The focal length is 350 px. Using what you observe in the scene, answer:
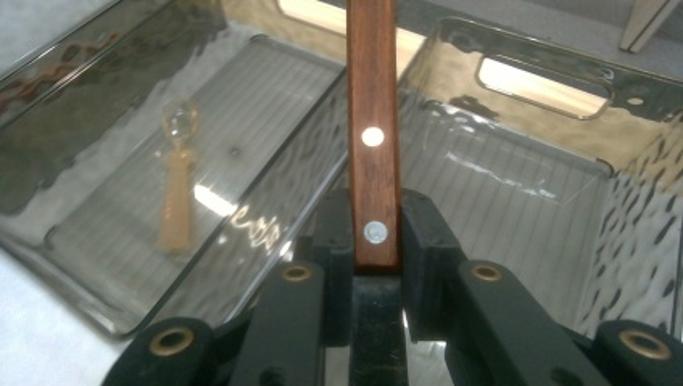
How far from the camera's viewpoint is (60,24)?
0.36 m

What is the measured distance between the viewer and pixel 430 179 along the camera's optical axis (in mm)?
261

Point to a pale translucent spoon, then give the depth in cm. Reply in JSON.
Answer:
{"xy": [176, 197], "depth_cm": 25.0}

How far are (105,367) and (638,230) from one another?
0.31 m

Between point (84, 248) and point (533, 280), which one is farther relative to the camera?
point (84, 248)

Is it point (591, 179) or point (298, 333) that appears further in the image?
point (591, 179)

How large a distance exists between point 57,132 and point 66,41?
66mm

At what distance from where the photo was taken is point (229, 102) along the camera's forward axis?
0.997 ft

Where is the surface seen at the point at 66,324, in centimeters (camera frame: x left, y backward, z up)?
(17.2, -21.8, -8.3)

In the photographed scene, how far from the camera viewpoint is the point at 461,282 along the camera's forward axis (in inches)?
2.69

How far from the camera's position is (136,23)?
26.6 centimetres

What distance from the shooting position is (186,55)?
301mm

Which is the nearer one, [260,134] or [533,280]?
[533,280]

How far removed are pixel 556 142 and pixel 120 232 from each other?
12.92 inches

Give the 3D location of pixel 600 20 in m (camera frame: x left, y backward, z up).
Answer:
(-1.035, -1.388, 0.692)

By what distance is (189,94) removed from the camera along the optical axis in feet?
1.00

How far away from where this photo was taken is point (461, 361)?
69mm

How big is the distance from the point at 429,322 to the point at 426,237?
0.062 ft
